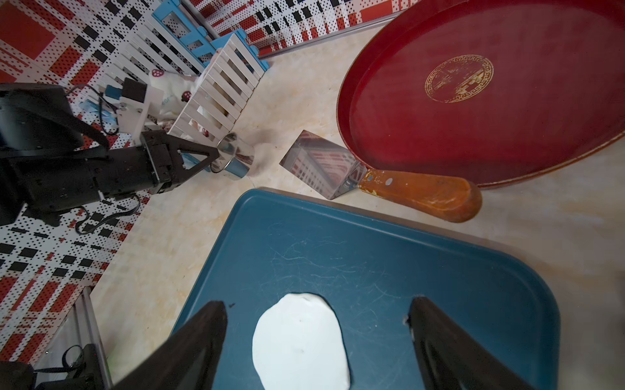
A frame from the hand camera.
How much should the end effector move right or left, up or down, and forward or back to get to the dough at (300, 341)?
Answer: 0.6 inches left, 5.5 inches down and 2.9 inches forward in the gripper frame.
